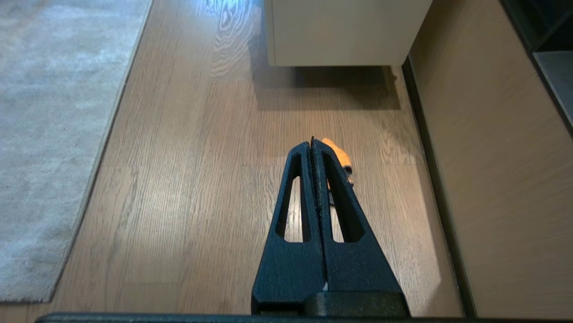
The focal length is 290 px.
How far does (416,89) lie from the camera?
84.1cm

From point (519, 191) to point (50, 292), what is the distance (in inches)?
38.25

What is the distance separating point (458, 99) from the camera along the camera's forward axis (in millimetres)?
646

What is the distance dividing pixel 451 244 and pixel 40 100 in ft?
4.079

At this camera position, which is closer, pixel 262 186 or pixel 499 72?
pixel 499 72

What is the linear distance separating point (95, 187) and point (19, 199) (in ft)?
0.619

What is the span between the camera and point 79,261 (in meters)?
0.679

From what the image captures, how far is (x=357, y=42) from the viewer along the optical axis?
0.745 metres

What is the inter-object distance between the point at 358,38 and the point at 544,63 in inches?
15.64

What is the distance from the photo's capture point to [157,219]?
723 millimetres

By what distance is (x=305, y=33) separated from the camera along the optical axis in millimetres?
716

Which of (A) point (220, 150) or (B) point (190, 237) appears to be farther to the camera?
(A) point (220, 150)

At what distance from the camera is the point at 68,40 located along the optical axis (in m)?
1.013

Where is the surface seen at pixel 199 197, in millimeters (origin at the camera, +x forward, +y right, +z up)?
(749, -228, -97)

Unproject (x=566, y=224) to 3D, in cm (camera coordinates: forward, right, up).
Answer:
(39.8, 39.5, -9.1)

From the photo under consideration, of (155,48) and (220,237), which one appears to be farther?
(155,48)

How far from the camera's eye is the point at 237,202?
74.1cm
